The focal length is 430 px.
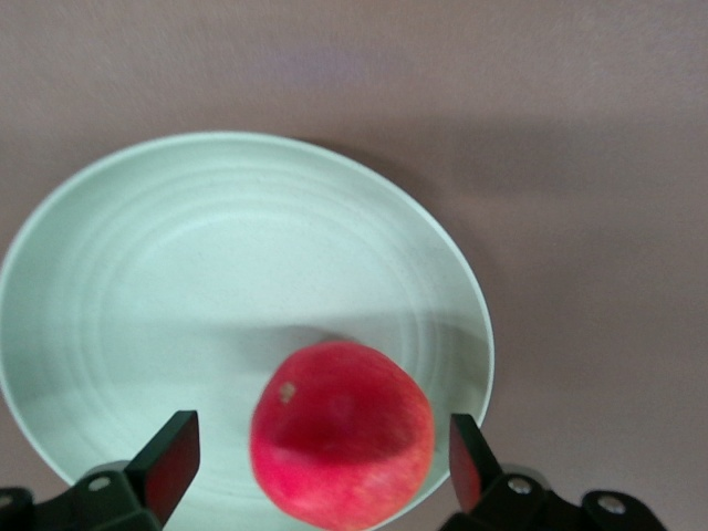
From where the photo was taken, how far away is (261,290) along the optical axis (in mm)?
208

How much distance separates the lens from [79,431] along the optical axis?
21.9 centimetres

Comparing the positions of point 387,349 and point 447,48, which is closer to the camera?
point 447,48

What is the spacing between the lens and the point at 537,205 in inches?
7.93

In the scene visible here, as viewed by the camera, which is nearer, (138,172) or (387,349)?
(138,172)

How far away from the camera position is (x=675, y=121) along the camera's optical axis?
19.0cm

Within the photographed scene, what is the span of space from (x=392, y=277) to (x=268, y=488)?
0.10 m

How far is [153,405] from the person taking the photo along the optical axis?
0.749 feet

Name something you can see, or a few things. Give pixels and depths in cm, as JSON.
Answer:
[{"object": "pomegranate", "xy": [342, 433], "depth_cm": 15.0}, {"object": "green plate", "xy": [165, 288], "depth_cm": 20.6}]

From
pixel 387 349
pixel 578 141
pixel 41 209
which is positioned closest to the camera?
pixel 41 209

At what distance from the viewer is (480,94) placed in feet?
0.60

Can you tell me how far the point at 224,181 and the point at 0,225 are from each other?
11.2cm

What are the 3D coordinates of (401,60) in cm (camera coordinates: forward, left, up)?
(17.8, -1.8, 8.7)

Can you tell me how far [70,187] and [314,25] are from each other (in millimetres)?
116

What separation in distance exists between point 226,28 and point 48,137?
9.2 cm

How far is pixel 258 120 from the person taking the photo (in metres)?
0.18

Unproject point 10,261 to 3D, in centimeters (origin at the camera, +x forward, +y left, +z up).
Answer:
(17.1, 14.0, 0.2)

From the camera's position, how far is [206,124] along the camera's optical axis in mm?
186
